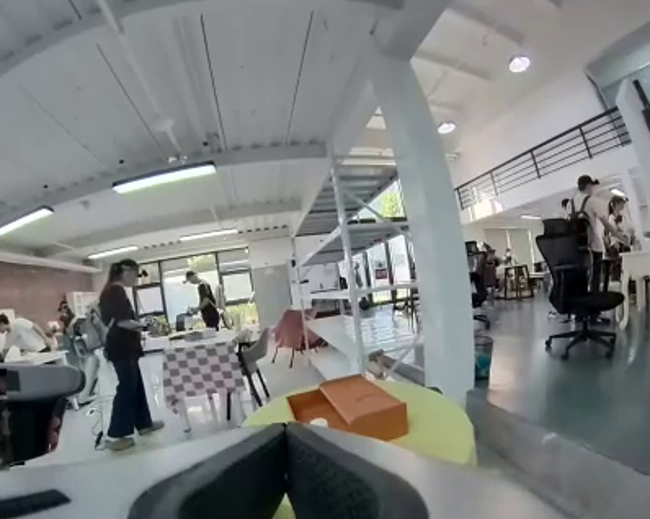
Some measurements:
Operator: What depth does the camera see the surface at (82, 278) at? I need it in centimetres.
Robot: 403.7 cm from the camera.
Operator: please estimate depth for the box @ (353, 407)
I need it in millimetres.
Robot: Somewhere near 514 mm.
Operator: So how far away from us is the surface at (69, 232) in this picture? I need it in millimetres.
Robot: Roughly 3244 mm.
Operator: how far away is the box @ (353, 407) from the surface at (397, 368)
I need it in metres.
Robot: 1.937 m or so.
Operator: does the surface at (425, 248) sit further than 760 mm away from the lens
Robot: yes
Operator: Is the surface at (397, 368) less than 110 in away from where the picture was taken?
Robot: yes
